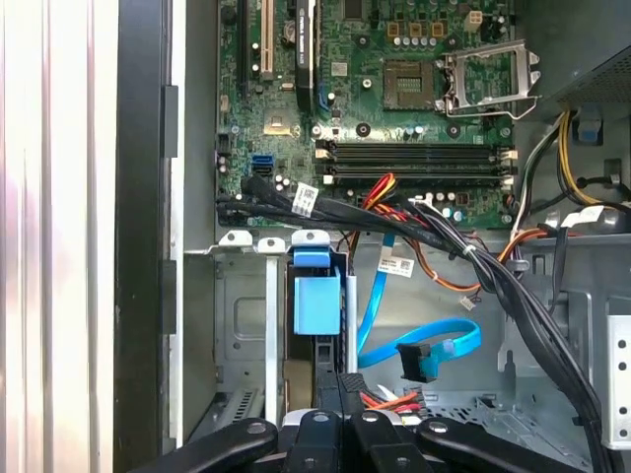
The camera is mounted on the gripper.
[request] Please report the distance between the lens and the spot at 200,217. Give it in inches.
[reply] about 10.9 in
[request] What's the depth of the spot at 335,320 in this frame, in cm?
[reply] about 18.0 cm
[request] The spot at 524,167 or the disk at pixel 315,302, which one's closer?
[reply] the disk at pixel 315,302
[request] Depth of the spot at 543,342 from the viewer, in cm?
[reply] about 21.3 cm
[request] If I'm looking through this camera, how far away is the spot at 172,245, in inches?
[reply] about 6.6 in
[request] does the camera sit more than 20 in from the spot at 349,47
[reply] no
